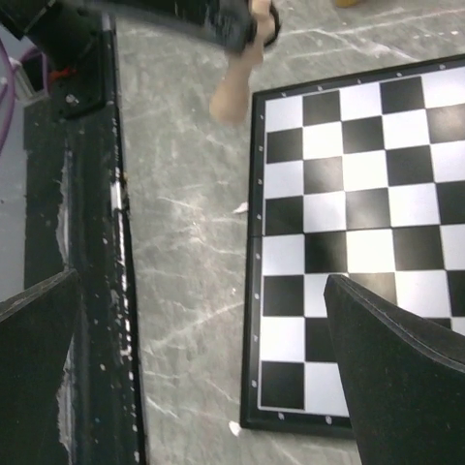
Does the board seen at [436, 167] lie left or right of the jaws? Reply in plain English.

From the hand's current position, the board seen at [436, 167] is to the right.

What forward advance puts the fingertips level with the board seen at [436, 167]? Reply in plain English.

The fingertips would draw level with the board seen at [436, 167] after a forward move of 0.151m.

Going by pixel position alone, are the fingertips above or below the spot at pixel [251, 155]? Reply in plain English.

The fingertips appear below the spot at pixel [251, 155] in the photo.

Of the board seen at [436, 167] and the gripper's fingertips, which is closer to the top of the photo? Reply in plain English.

The board seen at [436, 167] is closer to the top edge than the gripper's fingertips.

